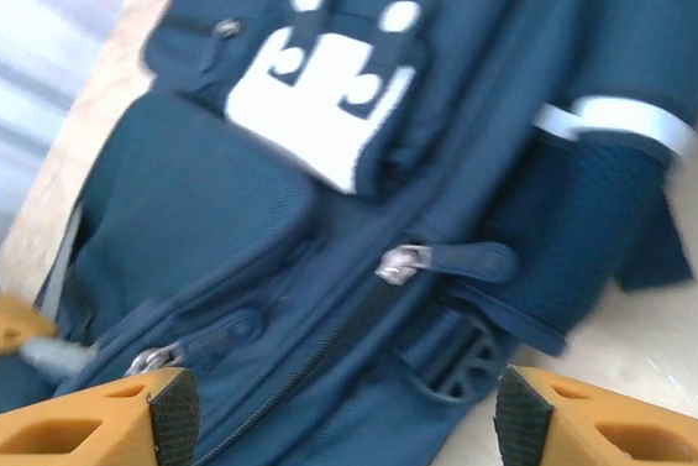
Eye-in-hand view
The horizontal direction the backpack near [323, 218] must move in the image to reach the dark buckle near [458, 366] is right.
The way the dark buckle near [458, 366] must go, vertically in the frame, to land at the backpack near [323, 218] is up.
